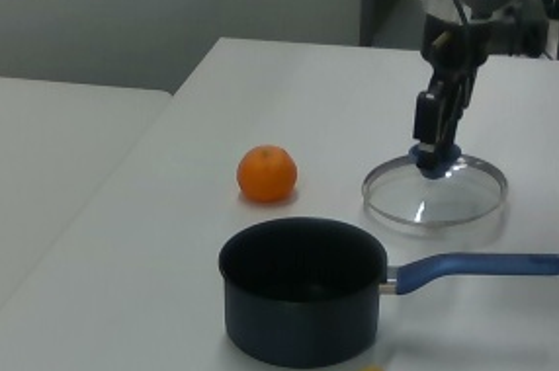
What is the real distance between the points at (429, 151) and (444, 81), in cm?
8.6
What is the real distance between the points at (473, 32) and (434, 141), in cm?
12.4
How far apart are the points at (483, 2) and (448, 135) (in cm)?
29.2
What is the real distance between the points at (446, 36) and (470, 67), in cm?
4.4
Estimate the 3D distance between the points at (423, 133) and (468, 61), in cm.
9.1
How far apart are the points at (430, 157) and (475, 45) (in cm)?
13.6
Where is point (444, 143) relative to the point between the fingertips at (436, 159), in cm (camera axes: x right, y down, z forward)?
1.3, -2.1, 1.5
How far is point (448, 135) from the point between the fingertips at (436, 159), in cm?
3.4
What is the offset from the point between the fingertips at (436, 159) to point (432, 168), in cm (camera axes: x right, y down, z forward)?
-1.1, 1.6, -2.9
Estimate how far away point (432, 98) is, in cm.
130.9
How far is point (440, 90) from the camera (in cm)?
131.9
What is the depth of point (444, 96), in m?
1.326
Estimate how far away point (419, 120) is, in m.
1.330
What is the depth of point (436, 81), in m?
1.324
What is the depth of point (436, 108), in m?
1.308
